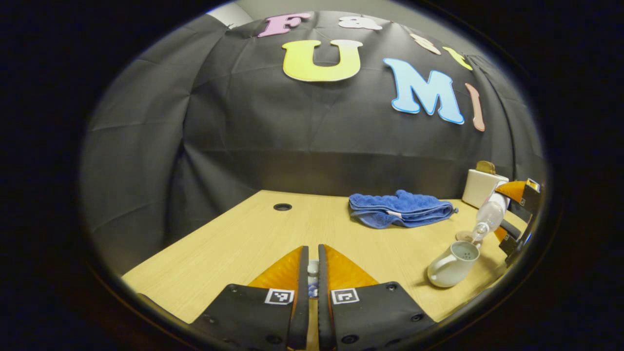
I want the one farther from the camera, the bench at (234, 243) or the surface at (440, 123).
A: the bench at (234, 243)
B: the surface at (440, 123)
B
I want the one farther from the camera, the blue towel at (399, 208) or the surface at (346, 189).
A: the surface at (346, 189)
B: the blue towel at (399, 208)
A
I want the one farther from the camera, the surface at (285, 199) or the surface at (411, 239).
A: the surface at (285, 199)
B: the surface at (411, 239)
A
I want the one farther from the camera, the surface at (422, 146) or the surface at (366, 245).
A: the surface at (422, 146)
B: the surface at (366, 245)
A
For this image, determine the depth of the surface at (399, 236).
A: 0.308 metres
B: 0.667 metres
A
